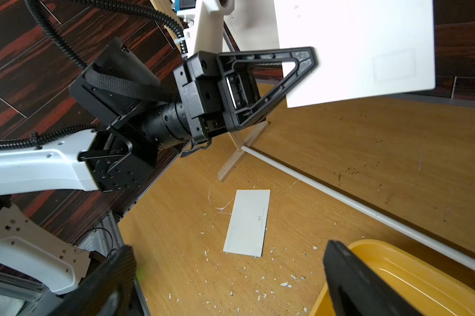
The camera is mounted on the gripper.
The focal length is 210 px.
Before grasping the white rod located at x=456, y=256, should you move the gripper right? Yes.
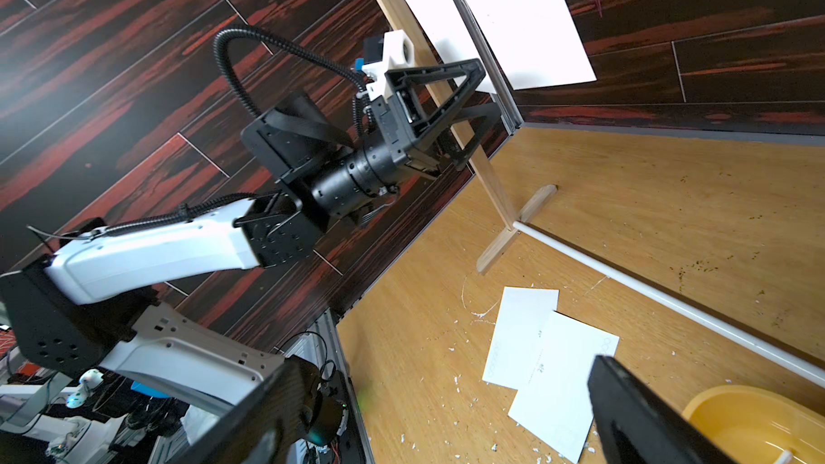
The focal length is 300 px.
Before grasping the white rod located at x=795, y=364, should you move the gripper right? Yes.
